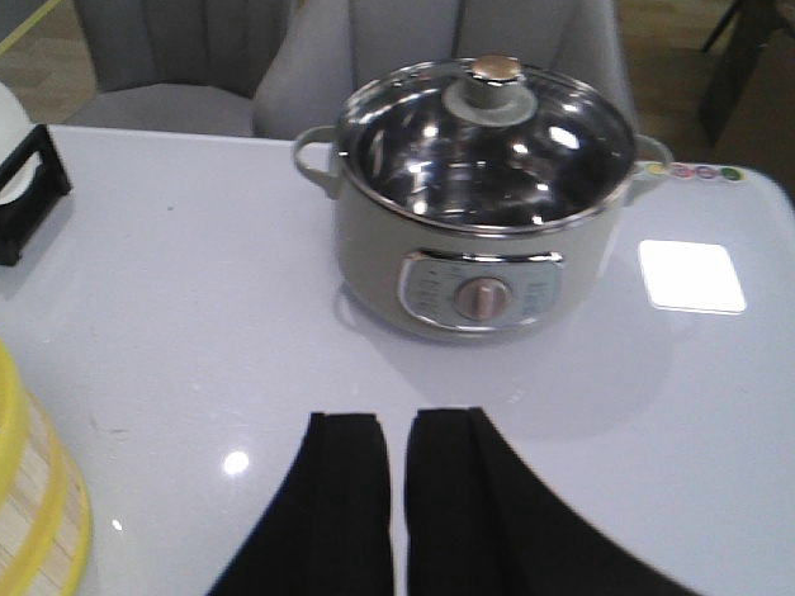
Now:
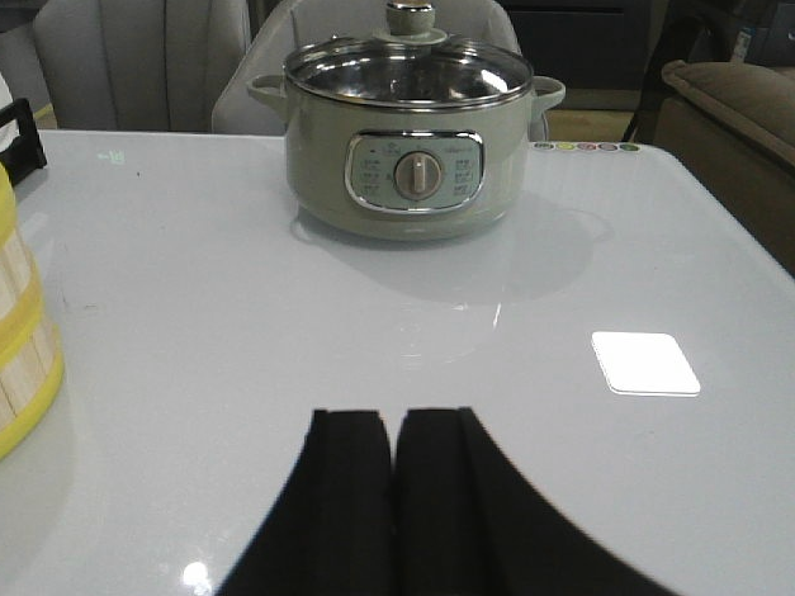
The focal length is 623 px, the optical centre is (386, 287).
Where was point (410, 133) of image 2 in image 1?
[477, 258]
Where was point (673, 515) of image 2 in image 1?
out of view
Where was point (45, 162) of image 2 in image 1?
[69, 188]
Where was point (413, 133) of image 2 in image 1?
[481, 258]
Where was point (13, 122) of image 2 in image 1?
[33, 155]
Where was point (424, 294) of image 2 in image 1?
hidden
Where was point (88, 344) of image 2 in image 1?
[117, 490]
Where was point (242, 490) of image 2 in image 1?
out of view
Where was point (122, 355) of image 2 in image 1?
[152, 510]
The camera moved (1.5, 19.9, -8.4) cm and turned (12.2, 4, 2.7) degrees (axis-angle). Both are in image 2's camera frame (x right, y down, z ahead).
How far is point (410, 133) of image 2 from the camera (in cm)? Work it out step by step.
In image 1: (477, 258)
Lens distortion: small
With the camera's turn undone = (477, 258) rotated by (-12.2, -4, -2.7) degrees = (435, 388)
Shift in y = 388 - 133 = 255 px
Pixels from centre = 388 - 287 = 101 px
Depth = (focal length · move down - pixels from centre · move ahead) / shift = (623 · 19.9 - 101 · (-8.4)) / 255 = (12397.7 - (-848.4)) / 255 = 13246.1 / 255 = 51.9 cm
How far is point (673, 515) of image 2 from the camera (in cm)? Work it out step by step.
In image 1: out of view, so can't triangulate
Depth ≈ 35.2 cm
